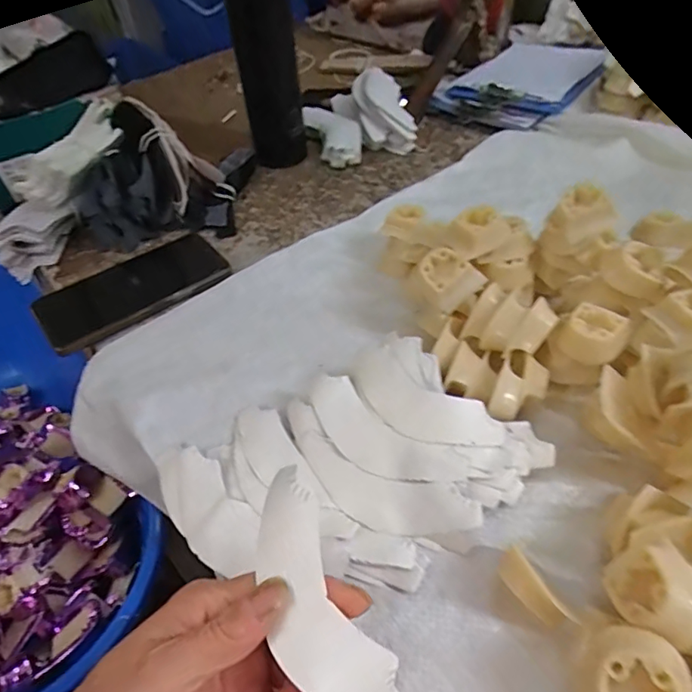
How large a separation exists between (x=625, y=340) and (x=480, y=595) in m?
0.183

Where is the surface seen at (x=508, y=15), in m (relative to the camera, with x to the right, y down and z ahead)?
(0.248, -0.507, 0.766)

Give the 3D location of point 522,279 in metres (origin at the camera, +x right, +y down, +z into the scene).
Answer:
(0.134, -0.050, 0.378)

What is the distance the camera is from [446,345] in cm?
33.8

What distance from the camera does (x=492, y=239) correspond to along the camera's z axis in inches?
14.17

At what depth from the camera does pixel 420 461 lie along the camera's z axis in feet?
0.995

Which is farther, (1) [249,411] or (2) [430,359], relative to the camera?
(1) [249,411]

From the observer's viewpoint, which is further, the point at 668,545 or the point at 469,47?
the point at 469,47

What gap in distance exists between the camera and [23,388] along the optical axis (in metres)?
0.679

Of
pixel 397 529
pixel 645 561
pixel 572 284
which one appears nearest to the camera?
pixel 645 561

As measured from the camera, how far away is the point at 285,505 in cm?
21.9

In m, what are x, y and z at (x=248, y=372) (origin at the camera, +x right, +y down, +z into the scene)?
(-0.075, 0.020, 0.388)

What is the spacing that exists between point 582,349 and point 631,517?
104mm

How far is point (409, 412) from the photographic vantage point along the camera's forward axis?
31.5cm

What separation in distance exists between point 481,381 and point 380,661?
181 millimetres

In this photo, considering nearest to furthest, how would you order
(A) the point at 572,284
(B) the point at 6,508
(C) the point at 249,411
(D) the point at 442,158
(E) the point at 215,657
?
(E) the point at 215,657 < (C) the point at 249,411 < (A) the point at 572,284 < (B) the point at 6,508 < (D) the point at 442,158

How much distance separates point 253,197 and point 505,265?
318 mm

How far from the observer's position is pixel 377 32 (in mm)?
834

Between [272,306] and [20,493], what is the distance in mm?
279

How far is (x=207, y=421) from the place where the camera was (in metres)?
0.355

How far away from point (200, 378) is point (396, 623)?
0.218m

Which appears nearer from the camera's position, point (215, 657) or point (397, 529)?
point (215, 657)

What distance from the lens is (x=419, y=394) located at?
31.4cm
